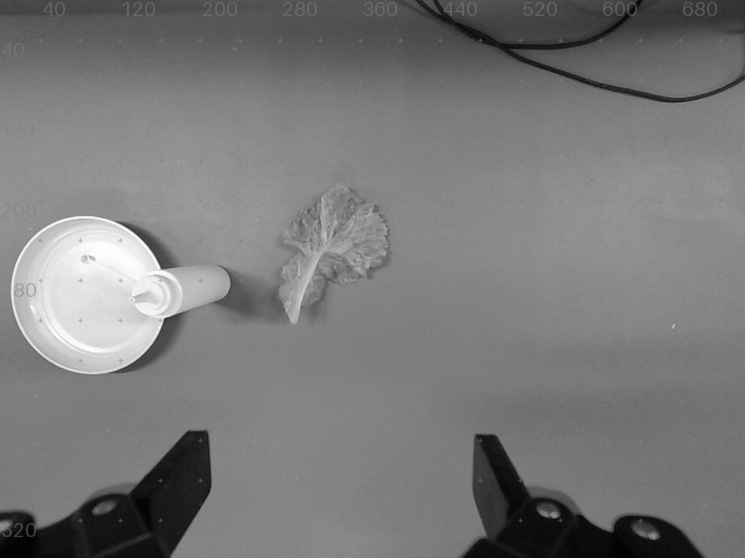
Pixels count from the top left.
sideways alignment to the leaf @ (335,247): 35 mm left
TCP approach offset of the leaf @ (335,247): 391 mm
